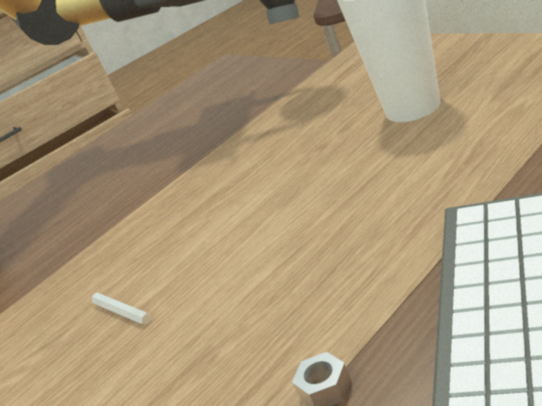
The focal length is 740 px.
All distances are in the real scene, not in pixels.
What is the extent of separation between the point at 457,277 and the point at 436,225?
0.080 metres

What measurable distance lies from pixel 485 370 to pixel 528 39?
0.411 metres

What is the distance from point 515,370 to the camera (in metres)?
0.342

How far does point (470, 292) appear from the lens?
1.297ft

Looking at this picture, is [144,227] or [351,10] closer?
[351,10]

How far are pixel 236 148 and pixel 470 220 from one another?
294 millimetres

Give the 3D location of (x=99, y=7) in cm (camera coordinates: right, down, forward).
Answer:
(-16.4, -18.7, 71.7)

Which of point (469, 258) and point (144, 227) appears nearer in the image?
point (469, 258)

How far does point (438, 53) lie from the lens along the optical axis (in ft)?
2.329

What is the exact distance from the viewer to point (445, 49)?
712mm

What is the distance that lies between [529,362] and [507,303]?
41 mm

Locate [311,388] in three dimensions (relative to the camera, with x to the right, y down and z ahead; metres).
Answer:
(0.021, 0.097, 0.384)

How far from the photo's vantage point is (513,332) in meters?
0.364

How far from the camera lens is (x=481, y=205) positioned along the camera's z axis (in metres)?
0.456

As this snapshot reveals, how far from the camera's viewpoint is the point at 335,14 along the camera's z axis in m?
1.690

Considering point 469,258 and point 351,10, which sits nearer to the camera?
point 469,258

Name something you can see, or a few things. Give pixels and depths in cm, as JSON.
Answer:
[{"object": "nut", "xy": [318, 373], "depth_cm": 40.3}]

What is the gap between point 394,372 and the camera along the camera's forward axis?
15.43 inches
